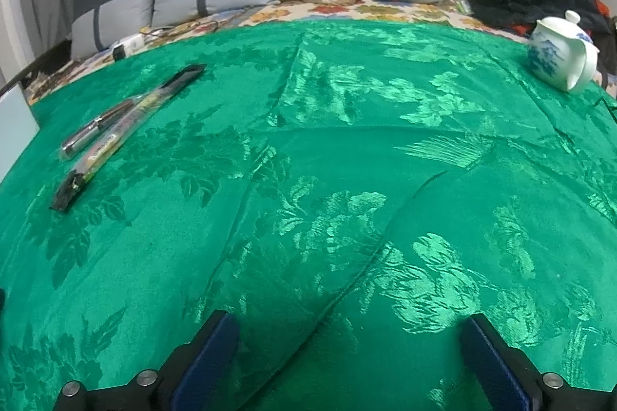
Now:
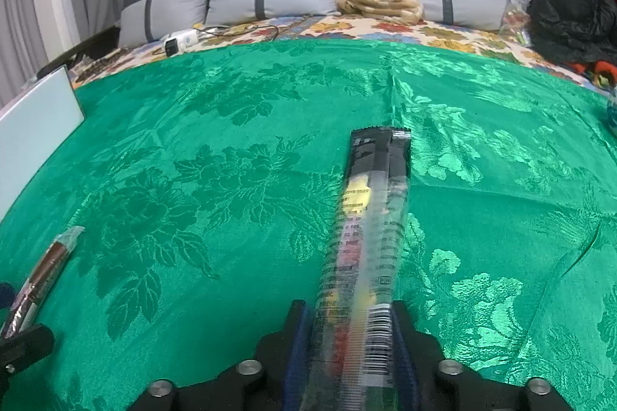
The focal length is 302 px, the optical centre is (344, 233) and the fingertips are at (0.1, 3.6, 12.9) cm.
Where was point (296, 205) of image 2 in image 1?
[193, 161]
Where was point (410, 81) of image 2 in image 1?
[317, 51]
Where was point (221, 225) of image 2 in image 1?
[136, 186]
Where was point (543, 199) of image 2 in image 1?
[426, 127]
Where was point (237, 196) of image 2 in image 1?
[151, 162]
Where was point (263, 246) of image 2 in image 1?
[163, 195]
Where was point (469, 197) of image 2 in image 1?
[344, 133]
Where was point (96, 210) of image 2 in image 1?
[49, 196]
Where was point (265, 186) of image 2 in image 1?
[173, 151]
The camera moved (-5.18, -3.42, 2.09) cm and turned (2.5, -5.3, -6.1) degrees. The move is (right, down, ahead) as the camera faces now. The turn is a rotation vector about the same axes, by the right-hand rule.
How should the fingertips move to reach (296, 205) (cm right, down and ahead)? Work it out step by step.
In image 1: (193, 161)
Lens distortion: too large to triangulate
Estimated depth ≈ 17.1 cm
Right of the camera = (x - centre x) * depth / focal length = (296 - 344) * 17.1 / 302 = -2.7 cm
Down from the camera = (y - centre y) * depth / focal length = (205 - 233) * 17.1 / 302 = -1.6 cm
Offset = (right, down, depth) - fingertips = (-2.7, -1.6, 17.1) - (0.1, 3.6, 12.9) = (-2.8, -5.2, 4.2) cm
Between the fingers? no
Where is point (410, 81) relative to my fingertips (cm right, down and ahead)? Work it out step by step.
In image 1: (317, 51)
Lens distortion: too large to triangulate
Estimated depth ≈ 28.7 cm
Right of the camera ≈ 7.0 cm
Down from the camera ≈ -16.3 cm
Offset = (right, down, depth) - fingertips = (7.0, -16.3, 28.7) - (0.1, 3.6, 12.9) = (6.9, -19.9, 15.8) cm
Between the fingers? no
